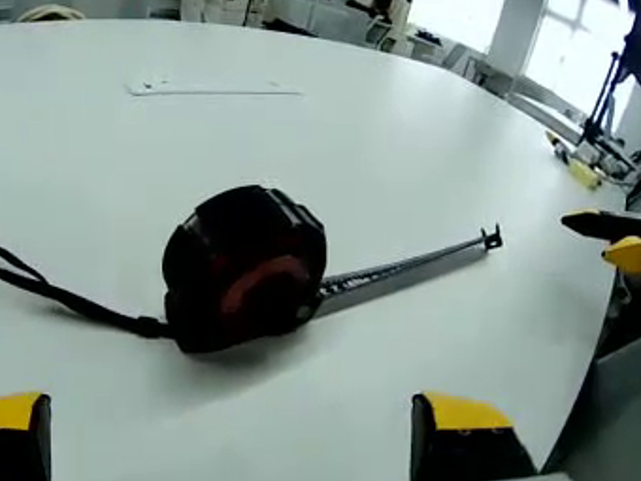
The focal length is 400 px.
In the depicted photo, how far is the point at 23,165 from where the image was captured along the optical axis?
0.889 ft

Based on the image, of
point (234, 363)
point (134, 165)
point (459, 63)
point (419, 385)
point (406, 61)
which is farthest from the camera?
point (459, 63)

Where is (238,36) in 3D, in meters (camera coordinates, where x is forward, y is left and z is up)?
(0.956, 0.205, 0.548)

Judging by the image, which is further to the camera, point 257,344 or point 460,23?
point 460,23

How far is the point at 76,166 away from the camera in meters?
0.295

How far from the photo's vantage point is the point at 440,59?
506.7 centimetres

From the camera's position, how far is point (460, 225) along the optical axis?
0.438 m

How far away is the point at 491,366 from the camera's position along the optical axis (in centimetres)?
27.2

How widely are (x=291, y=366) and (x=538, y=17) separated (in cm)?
629.6

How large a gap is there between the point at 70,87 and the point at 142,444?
1.543 ft

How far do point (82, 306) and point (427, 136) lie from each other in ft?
2.069

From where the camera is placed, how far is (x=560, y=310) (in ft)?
1.212

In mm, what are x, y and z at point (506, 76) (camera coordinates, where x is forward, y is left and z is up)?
(4826, -2697, 2202)

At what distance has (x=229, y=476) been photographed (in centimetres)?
15.8

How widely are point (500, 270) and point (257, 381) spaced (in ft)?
0.964

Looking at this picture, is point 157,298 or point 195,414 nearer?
point 195,414

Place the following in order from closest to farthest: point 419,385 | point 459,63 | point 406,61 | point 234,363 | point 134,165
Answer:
point 234,363, point 419,385, point 134,165, point 406,61, point 459,63

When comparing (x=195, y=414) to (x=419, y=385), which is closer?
(x=195, y=414)

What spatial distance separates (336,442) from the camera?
0.190 metres

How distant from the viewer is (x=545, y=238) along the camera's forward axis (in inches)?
20.05

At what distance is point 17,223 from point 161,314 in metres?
0.131

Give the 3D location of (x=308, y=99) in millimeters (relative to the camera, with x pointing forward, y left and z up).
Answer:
(641, 16, 237)

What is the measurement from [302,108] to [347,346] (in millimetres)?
439
